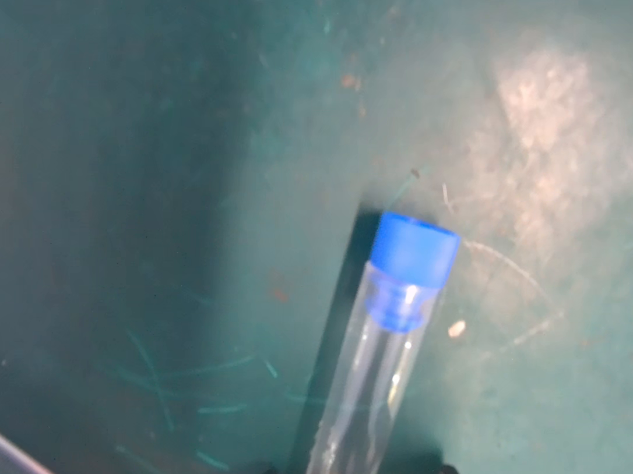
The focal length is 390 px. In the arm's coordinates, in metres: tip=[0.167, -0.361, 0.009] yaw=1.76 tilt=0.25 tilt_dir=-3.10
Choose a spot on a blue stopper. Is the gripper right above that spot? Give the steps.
Blue stopper: at (412, 247)
Going straight down, the gripper lands at: (363, 462)
Offset right in the image ~ 0.010 m
Offset up in the image ~ 0.052 m
Image right, in the arm's axes = (cos(yaw), sin(yaw)) = (cos(1.76), sin(1.76)) = (-0.188, 0.982)
Image up, in the arm's axes = (-sin(yaw), cos(yaw)) = (-0.982, -0.188)
Move = offset right * image right + offset up * image up = 0.010 * (-0.188, 0.982) + 0.052 * (-0.982, -0.188) = (-0.053, 0.000) m
Target = tip + move = (0.167, -0.361) + (-0.053, 0.000) = (0.114, -0.361) m
Distance to move = sqrt((-0.053)**2 + 0.000**2) = 0.053 m
Lined up (within 0.02 m)? 0.053 >= 0.02, so no
